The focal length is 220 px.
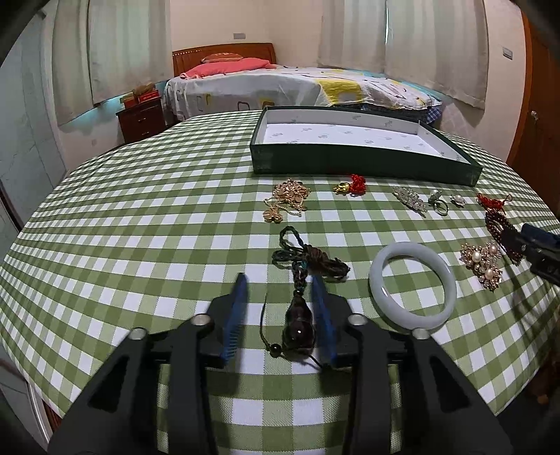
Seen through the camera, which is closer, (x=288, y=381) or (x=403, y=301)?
(x=288, y=381)

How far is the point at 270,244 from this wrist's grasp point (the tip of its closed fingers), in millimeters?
35

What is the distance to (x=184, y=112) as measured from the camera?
1.452m

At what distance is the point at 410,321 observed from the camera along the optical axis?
98 millimetres

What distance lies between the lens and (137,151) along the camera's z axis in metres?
0.331

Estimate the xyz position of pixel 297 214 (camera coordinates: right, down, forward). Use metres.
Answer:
(0.015, -0.010, 0.181)

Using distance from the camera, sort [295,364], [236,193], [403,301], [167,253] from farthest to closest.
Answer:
[236,193] > [167,253] > [403,301] > [295,364]

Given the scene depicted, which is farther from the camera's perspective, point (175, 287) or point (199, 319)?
point (175, 287)

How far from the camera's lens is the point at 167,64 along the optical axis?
1.535 metres

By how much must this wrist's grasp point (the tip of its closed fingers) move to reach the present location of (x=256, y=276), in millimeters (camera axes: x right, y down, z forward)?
(-15, -2, 6)

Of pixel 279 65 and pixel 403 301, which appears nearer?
pixel 403 301

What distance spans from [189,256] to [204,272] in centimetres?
2.1

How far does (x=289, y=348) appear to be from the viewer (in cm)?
9.5

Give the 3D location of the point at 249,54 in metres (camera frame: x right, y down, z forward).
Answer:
(-0.386, -2.181, 2.084)

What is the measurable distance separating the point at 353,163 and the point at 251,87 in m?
0.749

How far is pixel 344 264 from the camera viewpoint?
0.135m

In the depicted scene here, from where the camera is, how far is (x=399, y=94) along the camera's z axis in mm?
926

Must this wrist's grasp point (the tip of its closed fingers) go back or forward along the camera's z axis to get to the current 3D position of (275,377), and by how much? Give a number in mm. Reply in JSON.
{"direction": "back", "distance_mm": 42}

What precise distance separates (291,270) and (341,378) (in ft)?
0.247

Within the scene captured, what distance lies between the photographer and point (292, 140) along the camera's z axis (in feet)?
0.998

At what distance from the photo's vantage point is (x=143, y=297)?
0.395ft

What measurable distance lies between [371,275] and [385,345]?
0.235 ft

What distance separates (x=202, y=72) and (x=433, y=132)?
2.047 metres

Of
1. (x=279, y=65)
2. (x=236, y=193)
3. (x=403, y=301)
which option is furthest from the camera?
(x=279, y=65)

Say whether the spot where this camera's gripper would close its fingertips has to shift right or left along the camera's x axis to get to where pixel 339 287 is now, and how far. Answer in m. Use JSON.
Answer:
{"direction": "right", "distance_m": 0.037}

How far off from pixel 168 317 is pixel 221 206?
0.362 feet

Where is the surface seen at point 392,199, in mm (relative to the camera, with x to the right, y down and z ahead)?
(114, -27, 197)
